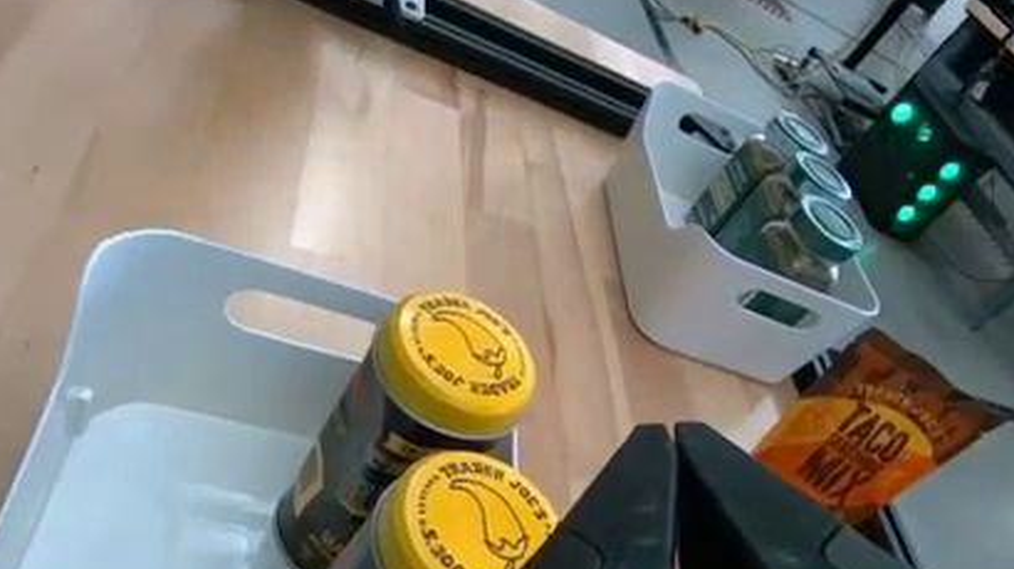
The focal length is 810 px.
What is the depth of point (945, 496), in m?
2.262
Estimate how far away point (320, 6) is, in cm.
55.5
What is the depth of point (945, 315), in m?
3.206
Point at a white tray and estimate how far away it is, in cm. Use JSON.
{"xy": [686, 280], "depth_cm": 46.1}
